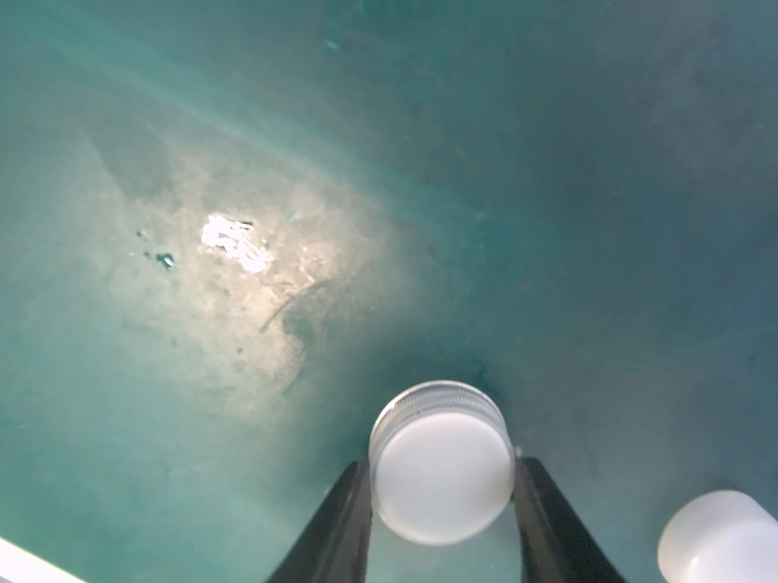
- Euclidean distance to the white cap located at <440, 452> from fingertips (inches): 0.6
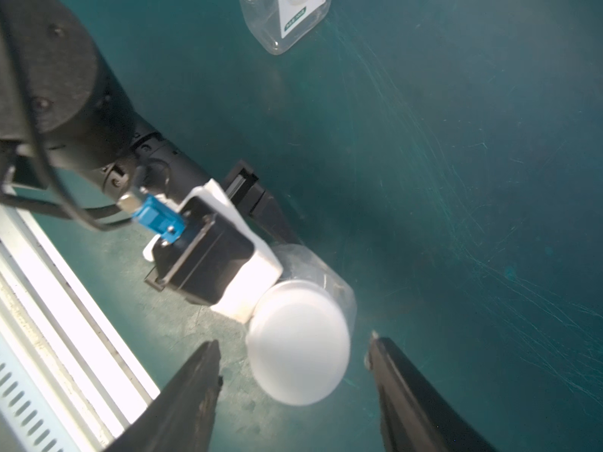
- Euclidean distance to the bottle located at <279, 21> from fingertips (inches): 10.7
